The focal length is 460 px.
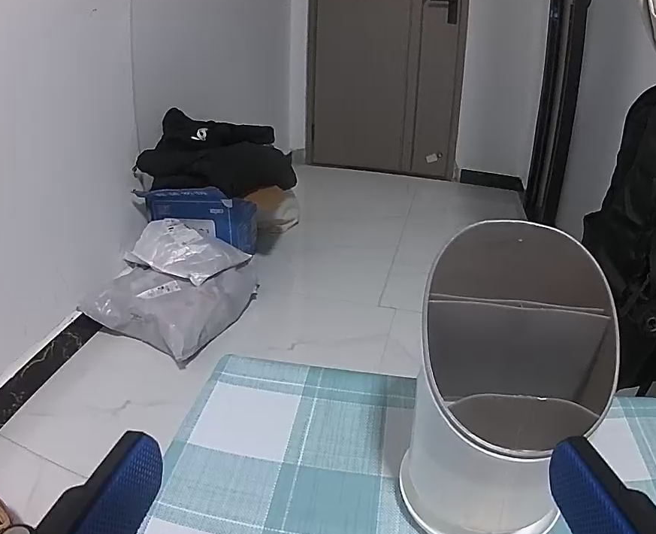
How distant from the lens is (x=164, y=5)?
49.00 inches

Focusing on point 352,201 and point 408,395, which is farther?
point 352,201

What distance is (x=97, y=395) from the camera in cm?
94.5

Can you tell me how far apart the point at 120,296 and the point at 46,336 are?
22.4 centimetres

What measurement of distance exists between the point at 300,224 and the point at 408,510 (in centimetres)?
164.5

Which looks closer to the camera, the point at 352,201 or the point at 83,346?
the point at 83,346

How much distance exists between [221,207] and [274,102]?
1.22 meters

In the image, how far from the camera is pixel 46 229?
3.176 ft

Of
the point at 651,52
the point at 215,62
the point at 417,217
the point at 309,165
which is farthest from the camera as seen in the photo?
the point at 309,165

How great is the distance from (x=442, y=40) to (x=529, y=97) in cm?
55.0

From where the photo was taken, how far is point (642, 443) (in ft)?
1.02

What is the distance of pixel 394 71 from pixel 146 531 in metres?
2.50

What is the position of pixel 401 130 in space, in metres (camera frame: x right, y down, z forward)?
(0.404, -0.770, 2.504)

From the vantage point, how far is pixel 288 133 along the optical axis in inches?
102.04

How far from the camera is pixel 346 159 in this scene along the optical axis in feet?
8.78

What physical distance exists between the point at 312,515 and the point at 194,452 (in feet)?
0.33

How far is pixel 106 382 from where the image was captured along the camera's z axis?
987mm

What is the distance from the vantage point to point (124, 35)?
43.52 inches

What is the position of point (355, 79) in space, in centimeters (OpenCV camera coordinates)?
(14.0, -105.0, 244.2)

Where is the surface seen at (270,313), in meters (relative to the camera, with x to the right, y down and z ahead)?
(-0.161, 0.127, 1.282)

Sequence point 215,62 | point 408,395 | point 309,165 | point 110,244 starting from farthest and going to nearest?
point 309,165 → point 215,62 → point 110,244 → point 408,395

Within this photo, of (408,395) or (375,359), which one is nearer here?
(408,395)

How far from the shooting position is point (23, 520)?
2.041 ft
